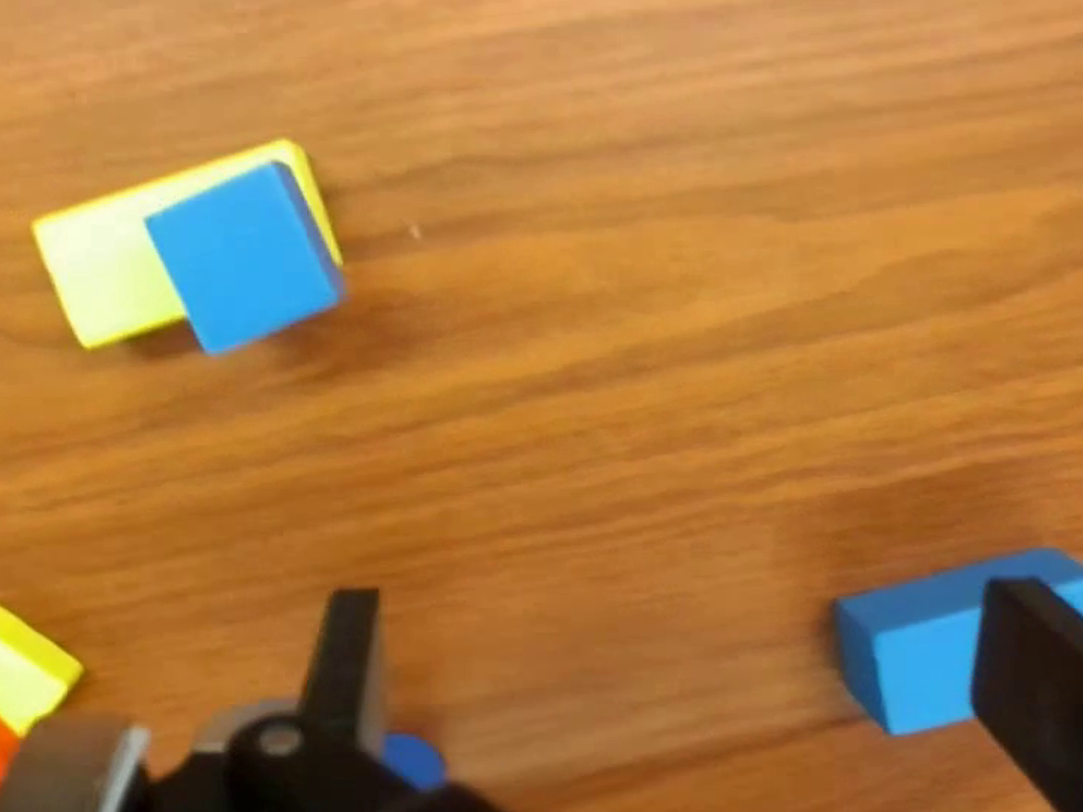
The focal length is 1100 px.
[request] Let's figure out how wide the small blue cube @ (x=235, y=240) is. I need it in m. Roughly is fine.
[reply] The span of the small blue cube @ (x=235, y=240) from edge to edge is 0.03 m.
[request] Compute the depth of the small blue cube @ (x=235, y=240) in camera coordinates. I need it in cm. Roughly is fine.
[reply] Along the camera's viewing axis, the small blue cube @ (x=235, y=240) is 21 cm out.
